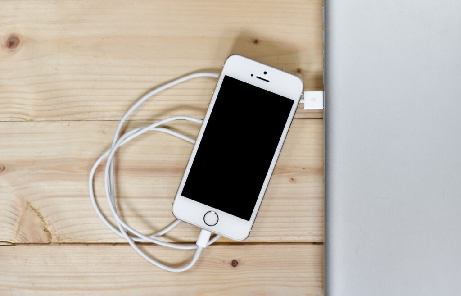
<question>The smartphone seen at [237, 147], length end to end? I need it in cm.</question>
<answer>12.3 cm</answer>
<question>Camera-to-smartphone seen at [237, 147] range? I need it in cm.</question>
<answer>33.5 cm</answer>
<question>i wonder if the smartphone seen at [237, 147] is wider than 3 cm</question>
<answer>yep</answer>
